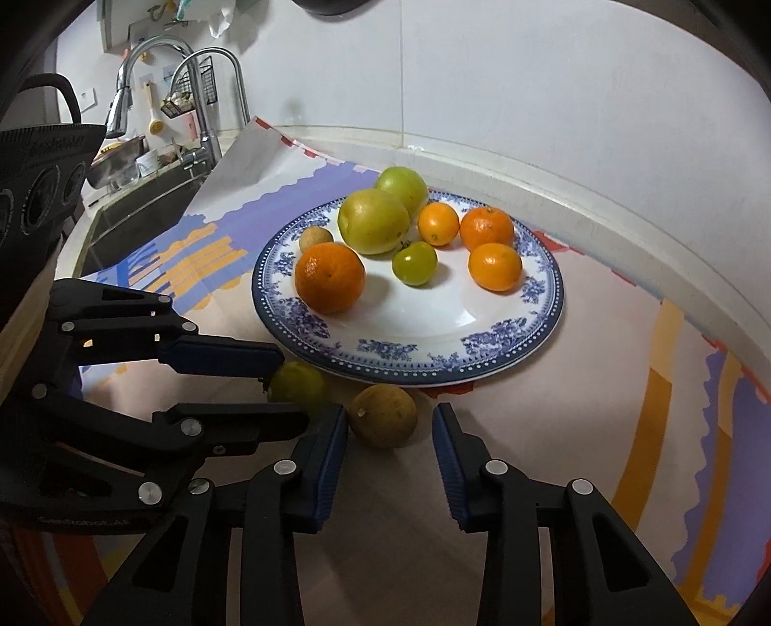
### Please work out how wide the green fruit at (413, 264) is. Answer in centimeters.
2.9 centimeters

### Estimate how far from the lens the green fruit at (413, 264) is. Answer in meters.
0.178 meters

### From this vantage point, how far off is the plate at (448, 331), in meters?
0.162 meters

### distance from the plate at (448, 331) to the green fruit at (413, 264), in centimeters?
4.8 centimeters

